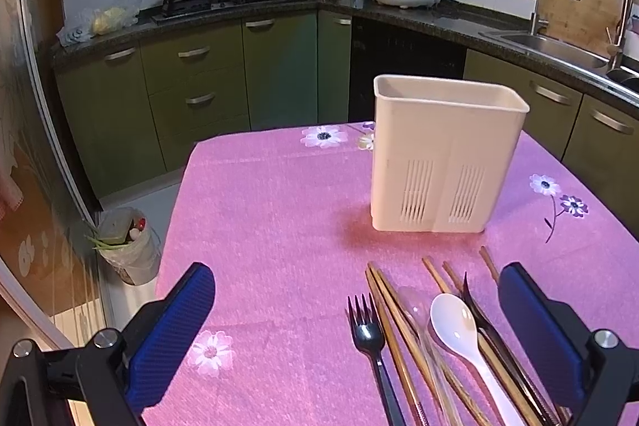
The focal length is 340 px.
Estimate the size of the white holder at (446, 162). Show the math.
Physical span ~ 16.6 cm
Edges: (448, 233), (451, 79)
Apparent span = sqrt((451 - 448)**2 + (233 - 79)**2) = 154 px
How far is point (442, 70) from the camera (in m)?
1.109
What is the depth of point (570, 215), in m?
0.401
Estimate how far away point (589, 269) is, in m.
0.321
